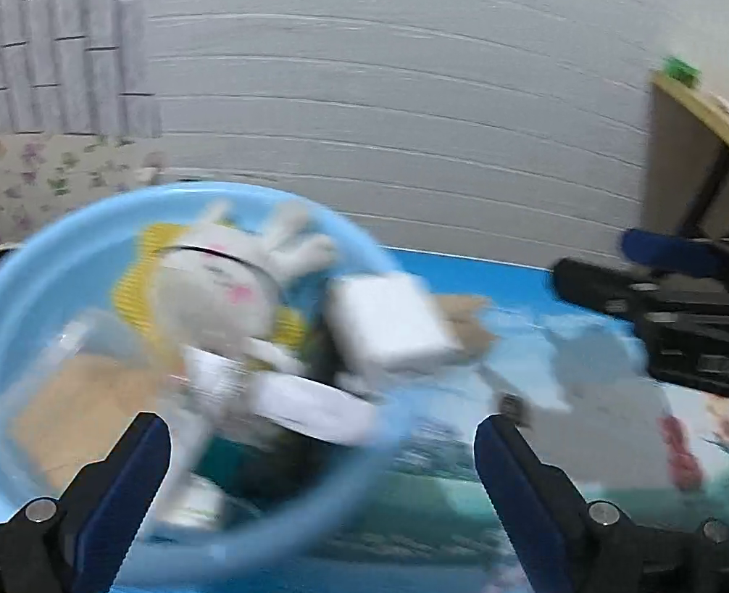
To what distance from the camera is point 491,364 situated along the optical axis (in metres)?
0.312

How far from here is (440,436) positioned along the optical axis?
0.263 metres

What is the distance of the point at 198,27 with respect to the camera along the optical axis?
1.923 ft

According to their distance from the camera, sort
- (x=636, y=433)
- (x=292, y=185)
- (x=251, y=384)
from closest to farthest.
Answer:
(x=251, y=384) < (x=636, y=433) < (x=292, y=185)

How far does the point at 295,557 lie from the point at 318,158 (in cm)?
67.8

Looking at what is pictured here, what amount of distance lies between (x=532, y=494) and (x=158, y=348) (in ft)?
0.578

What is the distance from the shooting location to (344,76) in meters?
0.652

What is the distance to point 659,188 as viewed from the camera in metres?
0.746

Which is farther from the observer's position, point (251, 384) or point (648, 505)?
point (648, 505)

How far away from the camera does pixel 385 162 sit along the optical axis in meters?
0.761

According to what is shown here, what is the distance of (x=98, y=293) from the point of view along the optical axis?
0.253m

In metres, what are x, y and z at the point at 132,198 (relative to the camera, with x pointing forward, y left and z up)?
(0.253, 0.148, 0.064)

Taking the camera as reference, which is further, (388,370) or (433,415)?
(433,415)

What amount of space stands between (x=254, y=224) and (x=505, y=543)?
0.798 feet

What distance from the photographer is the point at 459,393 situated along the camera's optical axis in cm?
29.0

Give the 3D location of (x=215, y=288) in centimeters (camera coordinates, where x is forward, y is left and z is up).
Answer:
(20.5, 7.1, 0.4)

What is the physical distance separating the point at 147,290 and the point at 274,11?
1.876 ft

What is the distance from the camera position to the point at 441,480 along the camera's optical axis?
0.793ft

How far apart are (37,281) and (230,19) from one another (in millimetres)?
560

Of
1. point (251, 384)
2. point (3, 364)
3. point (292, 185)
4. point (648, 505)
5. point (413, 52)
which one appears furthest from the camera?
point (292, 185)

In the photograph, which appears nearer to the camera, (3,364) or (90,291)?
(3,364)

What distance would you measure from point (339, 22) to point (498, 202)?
1.422 ft

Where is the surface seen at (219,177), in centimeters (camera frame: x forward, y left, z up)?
(78.8, 27.0, 22.7)
